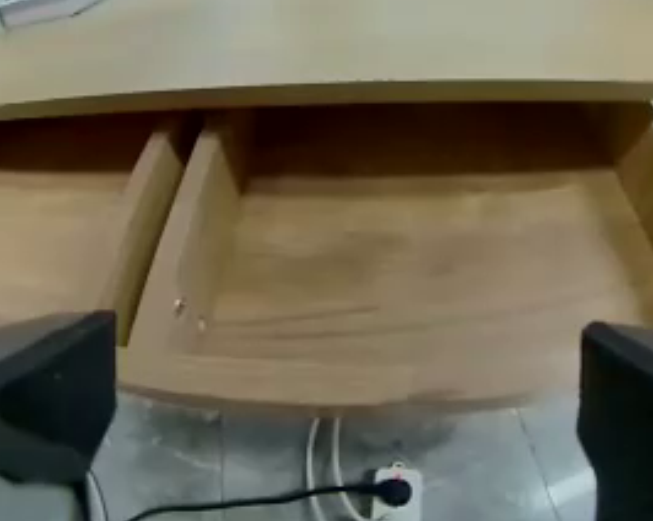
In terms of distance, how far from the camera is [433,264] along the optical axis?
0.798 ft

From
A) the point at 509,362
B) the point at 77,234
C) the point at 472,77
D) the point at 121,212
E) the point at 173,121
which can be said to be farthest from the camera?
the point at 77,234

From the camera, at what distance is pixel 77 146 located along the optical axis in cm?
34.1

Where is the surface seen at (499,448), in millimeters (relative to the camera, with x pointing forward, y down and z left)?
(457, 252, -214)

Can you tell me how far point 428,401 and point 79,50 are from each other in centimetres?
37.5

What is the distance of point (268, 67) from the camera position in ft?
0.674

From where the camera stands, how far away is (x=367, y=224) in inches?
10.41

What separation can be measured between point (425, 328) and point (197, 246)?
0.464 feet

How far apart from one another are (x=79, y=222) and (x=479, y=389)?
314 millimetres

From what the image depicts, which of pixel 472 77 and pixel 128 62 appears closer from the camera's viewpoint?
pixel 472 77

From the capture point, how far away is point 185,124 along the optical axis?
0.826 ft

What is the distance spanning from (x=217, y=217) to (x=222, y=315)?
63mm

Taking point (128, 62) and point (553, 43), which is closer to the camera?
point (553, 43)

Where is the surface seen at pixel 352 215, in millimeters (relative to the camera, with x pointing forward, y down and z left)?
(269, -32, -19)

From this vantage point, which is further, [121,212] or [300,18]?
[300,18]

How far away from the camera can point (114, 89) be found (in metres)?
0.210

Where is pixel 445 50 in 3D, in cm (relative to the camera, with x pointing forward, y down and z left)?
(20.1, -12.9, -7.7)

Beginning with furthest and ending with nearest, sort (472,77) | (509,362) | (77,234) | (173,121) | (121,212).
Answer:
(77,234), (173,121), (121,212), (472,77), (509,362)

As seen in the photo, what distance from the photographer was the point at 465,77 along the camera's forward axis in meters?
0.180

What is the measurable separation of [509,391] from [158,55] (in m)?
0.296

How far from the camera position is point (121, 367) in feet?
0.499

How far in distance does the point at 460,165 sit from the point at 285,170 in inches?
5.63

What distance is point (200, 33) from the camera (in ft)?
0.832
